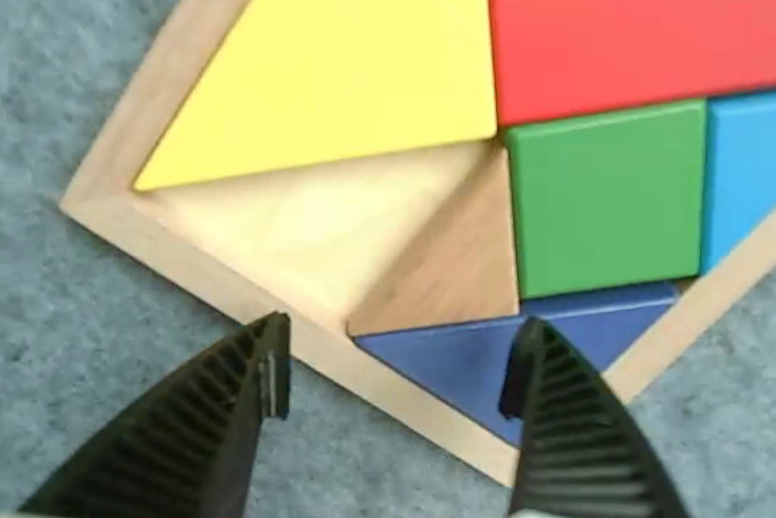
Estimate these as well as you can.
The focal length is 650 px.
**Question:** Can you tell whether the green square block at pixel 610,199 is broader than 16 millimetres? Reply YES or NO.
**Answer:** YES

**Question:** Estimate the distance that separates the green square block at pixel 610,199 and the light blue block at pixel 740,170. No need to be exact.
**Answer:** approx 23 millimetres

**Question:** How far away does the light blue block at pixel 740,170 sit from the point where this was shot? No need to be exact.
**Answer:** Depth: 117 millimetres.

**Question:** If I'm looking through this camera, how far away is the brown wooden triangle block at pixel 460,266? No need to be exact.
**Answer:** Depth: 127 millimetres.

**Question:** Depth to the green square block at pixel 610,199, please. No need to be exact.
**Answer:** About 119 millimetres.

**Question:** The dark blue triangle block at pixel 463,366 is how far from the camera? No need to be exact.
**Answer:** The depth is 135 millimetres.

